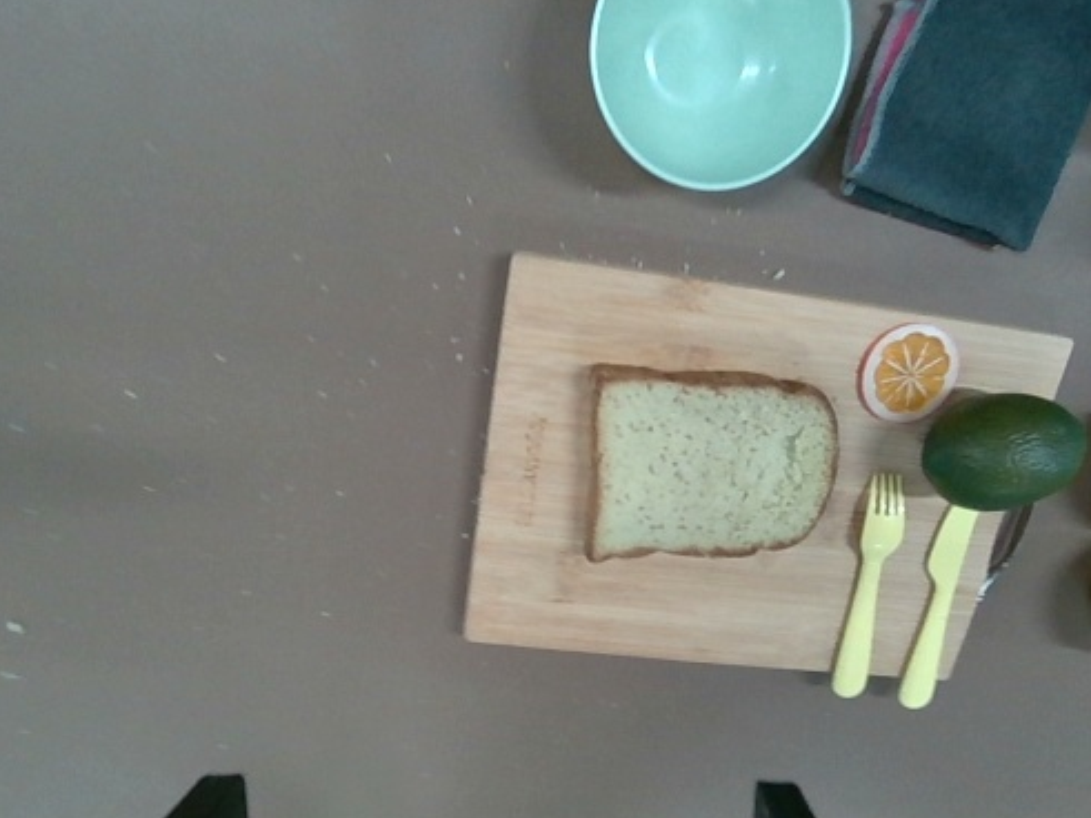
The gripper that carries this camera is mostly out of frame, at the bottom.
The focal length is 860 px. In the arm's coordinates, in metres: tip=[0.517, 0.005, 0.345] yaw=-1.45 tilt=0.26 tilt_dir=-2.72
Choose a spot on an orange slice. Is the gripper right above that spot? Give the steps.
Orange slice: at (912, 361)
Going straight down, the gripper lands at: (491, 374)
Error right in the image ≈ 0.238 m
Error up in the image ≈ 0.007 m
Image right, in the arm's axes = (cos(yaw), sin(yaw)) = (cos(-1.45), sin(-1.45)) = (0.121, -0.993)
Image up, in the arm's axes = (-sin(yaw), cos(yaw)) = (0.993, 0.121)
Move = error right * image right + error up * image up = 0.238 * (0.121, -0.993) + 0.007 * (0.993, 0.121) = (0.036, -0.235) m
New position = tip + move = (0.517, 0.005) + (0.036, -0.235) = (0.553, -0.230) m
Length of the move = sqrt(0.036^2 + (-0.235)^2) = 0.238 m
Lined up (within 0.02 m)? 0.238 >= 0.02, so no
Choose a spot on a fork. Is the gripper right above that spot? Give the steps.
Fork: at (883, 530)
Going straight down, the gripper lands at: (491, 374)
Error right in the image ≈ 0.232 m
Error up in the image ≈ -0.096 m
Image right, in the arm's axes = (cos(yaw), sin(yaw)) = (cos(-1.45), sin(-1.45)) = (0.121, -0.993)
Image up, in the arm's axes = (-sin(yaw), cos(yaw)) = (0.993, 0.121)
Move = error right * image right + error up * image up = 0.232 * (0.121, -0.993) + (-0.096) * (0.993, 0.121) = (-0.067, -0.242) m
New position = tip + move = (0.517, 0.005) + (-0.067, -0.242) = (0.450, -0.237) m
Length of the move = sqrt((-0.067)^2 + (-0.242)^2) = 0.251 m
Lined up (within 0.02 m)? 0.251 >= 0.02, so no
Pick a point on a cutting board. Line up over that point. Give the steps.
Cutting board: at (769, 607)
Going straight down, the gripper lands at: (491, 374)
Error right in the image ≈ 0.171 m
Error up in the image ≈ -0.153 m
Image right, in the arm's axes = (cos(yaw), sin(yaw)) = (cos(-1.45), sin(-1.45)) = (0.121, -0.993)
Image up, in the arm's axes = (-sin(yaw), cos(yaw)) = (0.993, 0.121)
Move = error right * image right + error up * image up = 0.171 * (0.121, -0.993) + (-0.153) * (0.993, 0.121) = (-0.131, -0.188) m
New position = tip + move = (0.517, 0.005) + (-0.131, -0.188) = (0.386, -0.183) m
Length of the move = sqrt((-0.131)^2 + (-0.188)^2) = 0.229 m
Lined up to begin with (within 0.02 m)? 0.229 >= 0.02, so no
